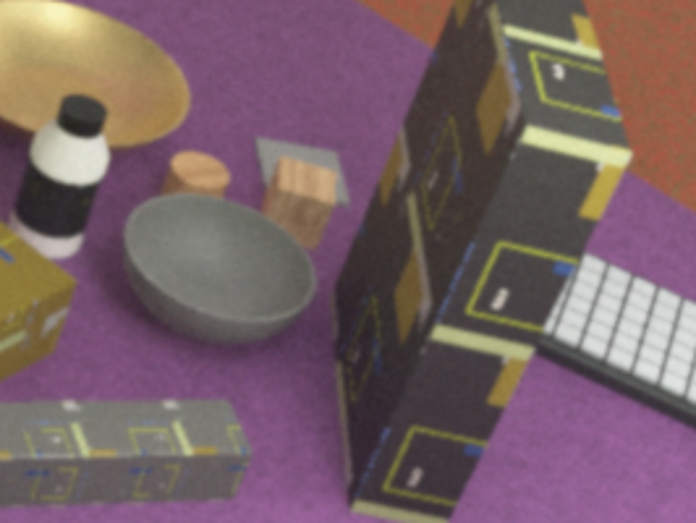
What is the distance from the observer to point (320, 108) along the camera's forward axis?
156.1 centimetres

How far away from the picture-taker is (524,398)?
135.7 cm

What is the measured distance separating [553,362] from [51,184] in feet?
1.18

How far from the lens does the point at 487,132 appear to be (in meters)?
1.12

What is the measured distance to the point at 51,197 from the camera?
127.9 cm

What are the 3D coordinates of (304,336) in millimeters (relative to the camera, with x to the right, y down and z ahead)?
(-28, 47, 1331)

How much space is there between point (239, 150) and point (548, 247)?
1.376 feet

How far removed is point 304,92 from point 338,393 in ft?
1.14

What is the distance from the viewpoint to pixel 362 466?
120.6 cm

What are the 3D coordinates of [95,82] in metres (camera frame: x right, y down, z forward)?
(-0.180, -0.128, 1.477)

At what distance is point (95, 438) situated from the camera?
44.49 inches

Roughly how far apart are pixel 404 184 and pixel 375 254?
5.3 cm

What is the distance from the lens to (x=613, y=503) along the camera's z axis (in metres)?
1.30

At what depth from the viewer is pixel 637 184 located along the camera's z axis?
1629 mm
